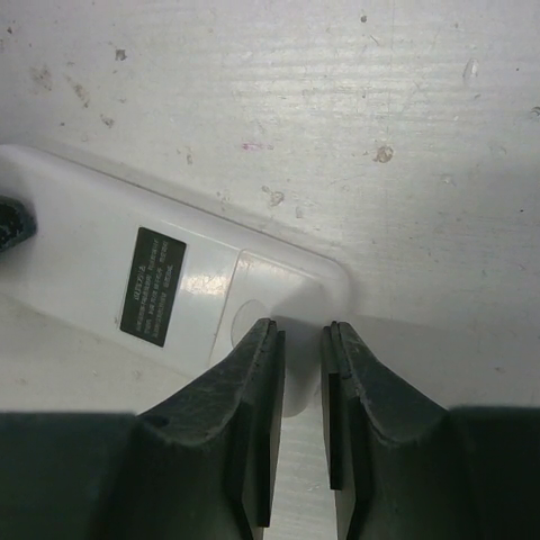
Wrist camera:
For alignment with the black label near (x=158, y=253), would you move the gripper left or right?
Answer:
left
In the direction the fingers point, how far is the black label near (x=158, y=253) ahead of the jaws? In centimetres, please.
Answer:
about 2.1cm
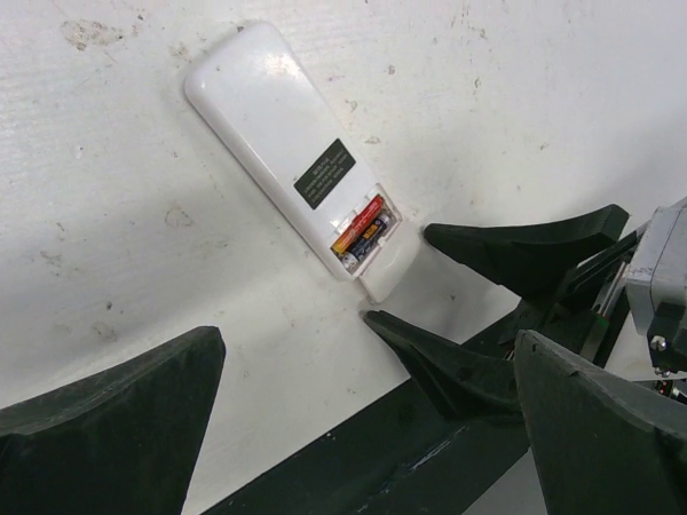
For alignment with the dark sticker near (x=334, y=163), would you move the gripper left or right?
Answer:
left
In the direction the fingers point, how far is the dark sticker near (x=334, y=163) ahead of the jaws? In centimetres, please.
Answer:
about 12.9cm
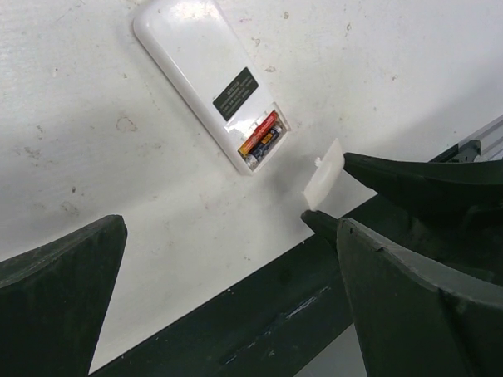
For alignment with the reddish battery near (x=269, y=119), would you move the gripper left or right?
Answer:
right
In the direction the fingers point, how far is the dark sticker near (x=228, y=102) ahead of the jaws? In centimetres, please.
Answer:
about 11.1cm
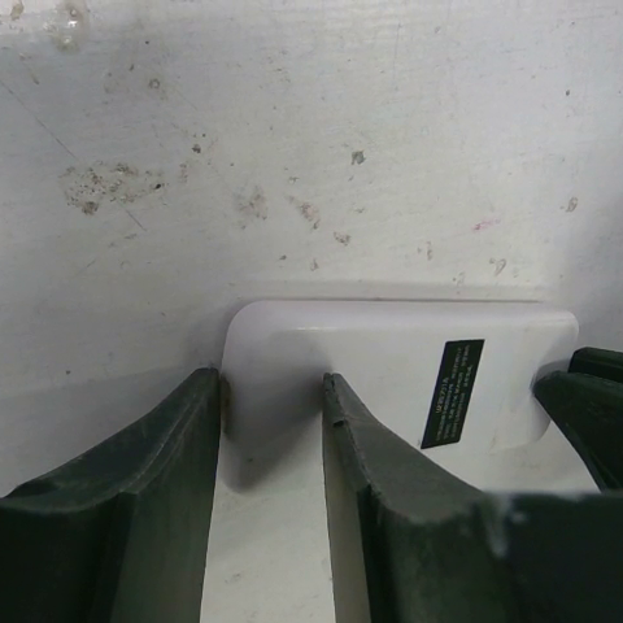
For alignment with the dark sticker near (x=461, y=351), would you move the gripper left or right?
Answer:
right
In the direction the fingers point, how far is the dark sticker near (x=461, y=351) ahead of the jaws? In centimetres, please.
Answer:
about 2.0cm
